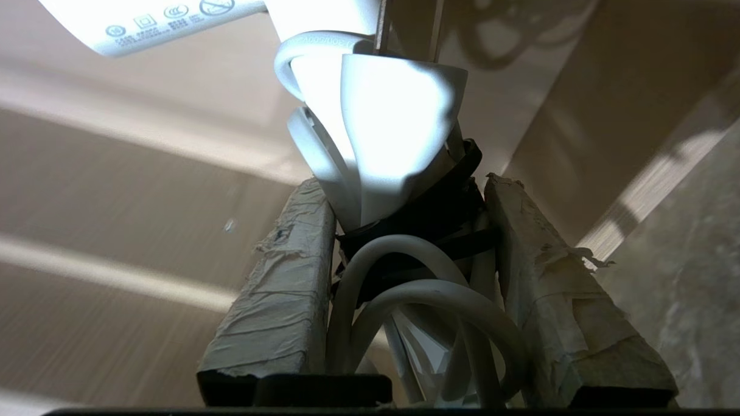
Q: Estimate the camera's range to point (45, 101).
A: around 26.8 cm
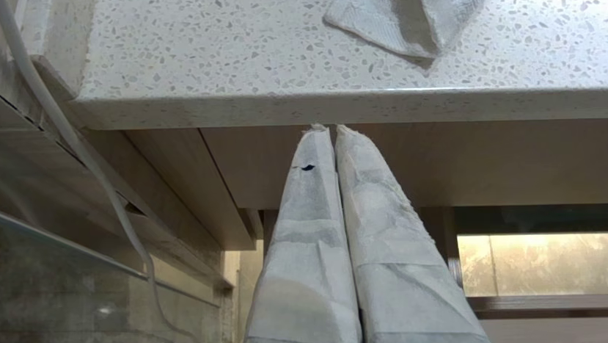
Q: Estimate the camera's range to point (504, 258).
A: around 78.6 cm
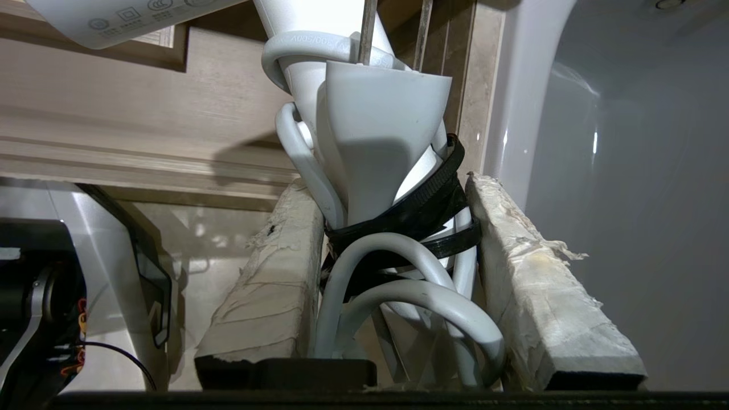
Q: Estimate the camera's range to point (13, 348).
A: around 59.1 cm
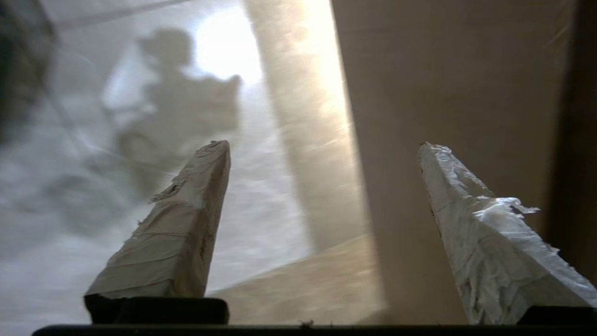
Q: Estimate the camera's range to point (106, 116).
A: around 44.2 cm
